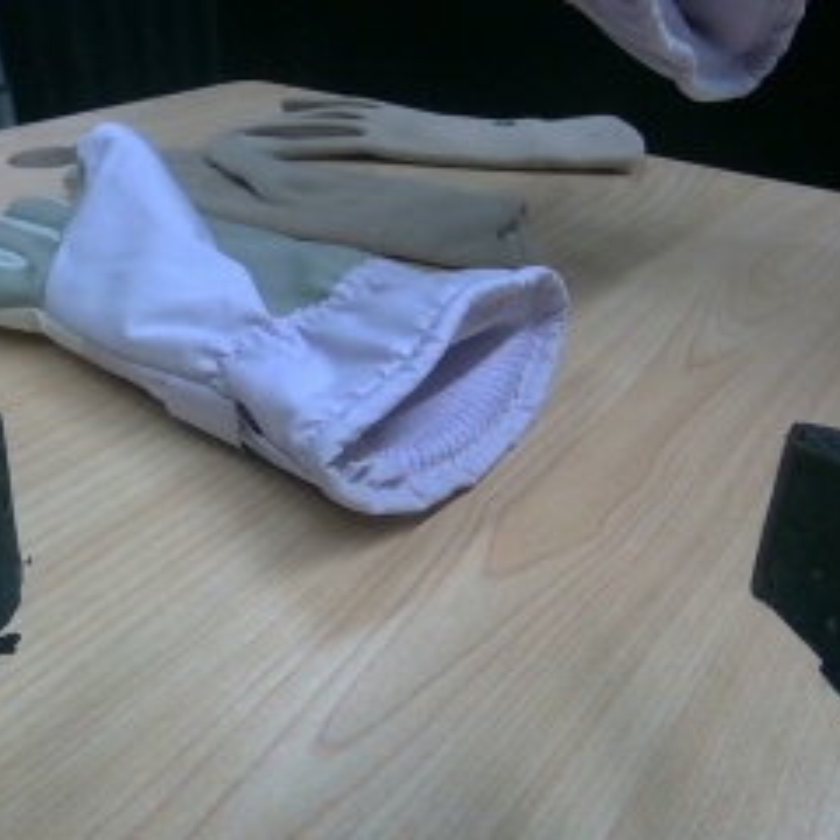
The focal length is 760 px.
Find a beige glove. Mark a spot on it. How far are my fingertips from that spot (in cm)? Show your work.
Where the fingertips would meet: at (380, 471), depth ≈ 11.4 cm
Beige glove: at (327, 127), depth ≈ 46.3 cm
Forward = object depth − fingertip depth = 46.3 − 11.4 = 34.9 cm
Right of the fingertips ≈ -0.2 cm
Down from the fingertips ≈ -18.6 cm
Total distance = √(forward² + right² + down²) = √(34.9² + (-0.2)² + (-18.6)²) = 39.5 cm
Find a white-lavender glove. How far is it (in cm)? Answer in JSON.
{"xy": [362, 365], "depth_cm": 19.1}
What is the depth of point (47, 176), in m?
0.435
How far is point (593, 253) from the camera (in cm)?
34.0
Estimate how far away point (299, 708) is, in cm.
15.0
